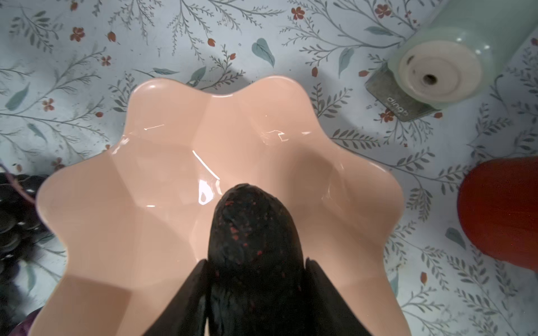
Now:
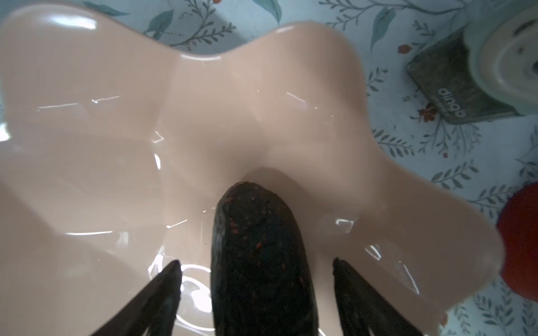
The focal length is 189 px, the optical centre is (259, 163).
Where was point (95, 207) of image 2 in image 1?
[163, 189]
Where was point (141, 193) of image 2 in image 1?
[189, 180]
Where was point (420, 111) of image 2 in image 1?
[381, 114]
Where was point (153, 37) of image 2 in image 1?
[194, 84]
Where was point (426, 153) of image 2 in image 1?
[389, 144]
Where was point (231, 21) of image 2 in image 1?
[242, 69]
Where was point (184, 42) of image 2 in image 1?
[213, 85]
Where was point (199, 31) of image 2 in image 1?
[222, 77]
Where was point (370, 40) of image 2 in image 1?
[337, 70]
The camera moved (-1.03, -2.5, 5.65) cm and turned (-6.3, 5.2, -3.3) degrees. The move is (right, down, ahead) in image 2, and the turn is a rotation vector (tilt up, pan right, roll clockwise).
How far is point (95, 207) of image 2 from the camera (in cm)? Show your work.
In image 1: (163, 189)
Lens distortion: small
With the camera's turn undone = (163, 189) rotated by (6.3, -5.2, 3.3) degrees = (140, 163)
Parallax in x = 140 - 95 = 45 px
Pixels from centre = 140 - 259 = -119 px
Depth = (focal length × move right - pixels from centre × move ahead) / parallax = (189 × (-1.03) - (-119) × 5.65) / 45 = (-194.67 - (-672.35)) / 45 = 477.68 / 45 = 10.6 cm
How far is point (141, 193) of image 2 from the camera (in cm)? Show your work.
In image 1: (189, 180)
Lens distortion: small
With the camera's turn undone = (189, 180) rotated by (6.3, -5.2, 3.3) degrees = (169, 155)
Parallax in y = 155 - 193 = -38 px
Pixels from centre = 155 - 163 = -8 px
Depth = (focal length × move down - pixels from centre × move ahead) / parallax = (189 × (-2.5) - (-8) × 5.65) / (-38) = (-472.5 - (-45.2)) / (-38) = -427.3 / (-38) = 11.2 cm
